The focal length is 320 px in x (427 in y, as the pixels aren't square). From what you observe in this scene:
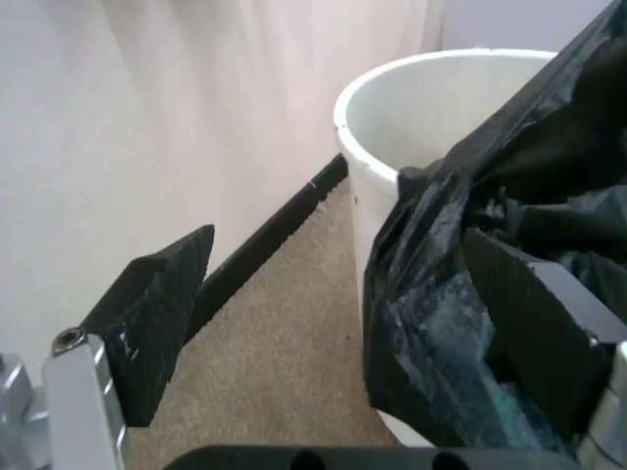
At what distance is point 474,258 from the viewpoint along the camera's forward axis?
112 mm

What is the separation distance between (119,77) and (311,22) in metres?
0.341

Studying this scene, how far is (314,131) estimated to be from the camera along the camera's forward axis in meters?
0.647

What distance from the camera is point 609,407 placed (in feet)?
0.225

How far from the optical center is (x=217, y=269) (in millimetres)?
522

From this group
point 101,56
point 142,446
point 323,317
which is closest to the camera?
point 101,56

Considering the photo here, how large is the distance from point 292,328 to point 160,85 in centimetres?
31.2

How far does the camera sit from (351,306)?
51.9 cm

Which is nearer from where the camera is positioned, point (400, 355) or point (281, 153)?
point (400, 355)

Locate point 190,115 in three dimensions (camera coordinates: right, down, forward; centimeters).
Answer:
(-16.0, -12.5, 41.8)

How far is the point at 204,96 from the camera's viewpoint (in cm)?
42.9

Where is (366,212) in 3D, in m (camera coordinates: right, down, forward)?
(0.044, -0.016, 0.250)

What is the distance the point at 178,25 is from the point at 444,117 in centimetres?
33.3

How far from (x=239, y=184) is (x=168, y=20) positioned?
0.201m

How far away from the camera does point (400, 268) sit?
0.154 m

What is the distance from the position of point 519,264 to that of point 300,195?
1.865 feet

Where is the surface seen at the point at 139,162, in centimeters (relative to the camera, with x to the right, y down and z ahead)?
(-20.7, -7.1, 38.0)

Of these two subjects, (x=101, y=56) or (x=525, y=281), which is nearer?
(x=525, y=281)

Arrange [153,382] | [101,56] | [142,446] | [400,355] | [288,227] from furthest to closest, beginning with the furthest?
[288,227] > [142,446] > [101,56] > [400,355] > [153,382]

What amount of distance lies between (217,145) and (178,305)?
0.400 metres

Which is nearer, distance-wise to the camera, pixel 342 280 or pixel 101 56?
pixel 101 56

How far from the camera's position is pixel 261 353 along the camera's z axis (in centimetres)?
47.6

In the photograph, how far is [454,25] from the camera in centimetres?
97.6
